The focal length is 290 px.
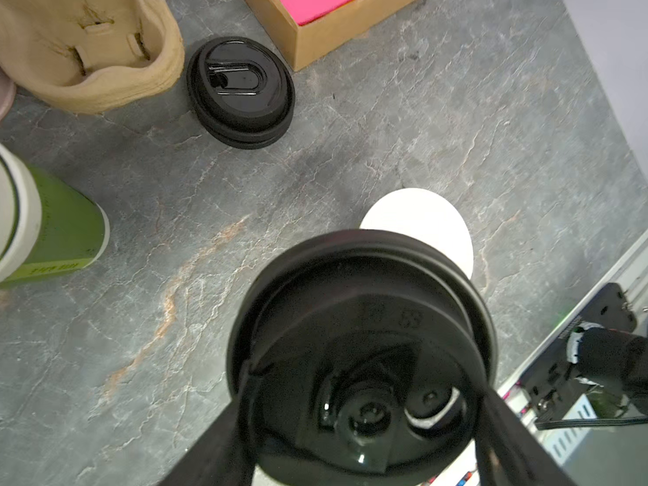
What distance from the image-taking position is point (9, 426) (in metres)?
0.251

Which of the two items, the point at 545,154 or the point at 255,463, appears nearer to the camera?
the point at 255,463

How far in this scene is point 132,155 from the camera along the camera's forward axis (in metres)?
0.274

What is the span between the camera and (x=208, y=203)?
0.925 feet

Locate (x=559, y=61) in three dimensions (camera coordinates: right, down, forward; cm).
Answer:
(32.1, -23.2, 36.5)

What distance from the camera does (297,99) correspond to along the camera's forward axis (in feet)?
0.985

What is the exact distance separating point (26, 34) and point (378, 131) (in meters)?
0.271

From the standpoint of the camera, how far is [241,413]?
0.081 m

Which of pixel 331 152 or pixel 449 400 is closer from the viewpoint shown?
pixel 449 400

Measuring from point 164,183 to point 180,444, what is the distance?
0.209 metres

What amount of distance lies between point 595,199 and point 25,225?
556mm

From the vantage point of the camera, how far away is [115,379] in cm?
26.3

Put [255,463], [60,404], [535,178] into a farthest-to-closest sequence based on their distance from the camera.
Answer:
[535,178] → [60,404] → [255,463]

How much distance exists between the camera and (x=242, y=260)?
284mm

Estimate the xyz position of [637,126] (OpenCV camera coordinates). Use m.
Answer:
(0.492, -0.172, 0.404)

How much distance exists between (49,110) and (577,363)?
577 mm

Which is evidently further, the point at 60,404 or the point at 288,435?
the point at 60,404

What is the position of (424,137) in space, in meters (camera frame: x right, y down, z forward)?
(0.115, -0.112, 0.322)

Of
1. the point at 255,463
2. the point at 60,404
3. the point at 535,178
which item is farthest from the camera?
the point at 535,178

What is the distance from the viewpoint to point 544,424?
1.025ft

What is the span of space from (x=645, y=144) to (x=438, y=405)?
2.016 feet

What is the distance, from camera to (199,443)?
0.072 m

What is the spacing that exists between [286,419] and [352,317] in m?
0.034
